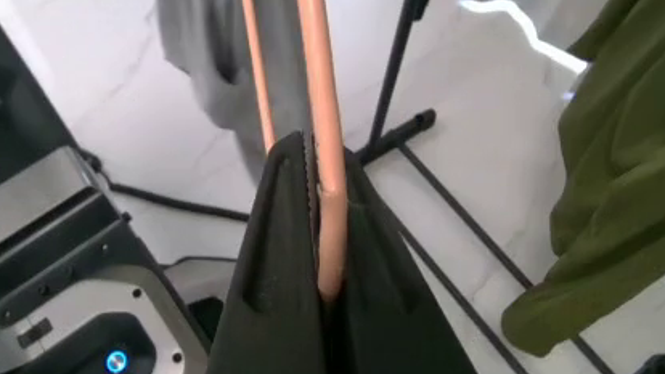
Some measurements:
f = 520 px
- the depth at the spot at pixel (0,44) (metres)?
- 0.482m.
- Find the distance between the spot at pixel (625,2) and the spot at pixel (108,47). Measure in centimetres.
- 122.4cm.
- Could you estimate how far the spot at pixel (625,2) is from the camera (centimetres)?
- 76.8cm.
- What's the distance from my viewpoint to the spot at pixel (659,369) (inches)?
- 44.8in.
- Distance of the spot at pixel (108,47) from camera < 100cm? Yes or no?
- No.
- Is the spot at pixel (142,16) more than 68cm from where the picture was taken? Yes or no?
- Yes.
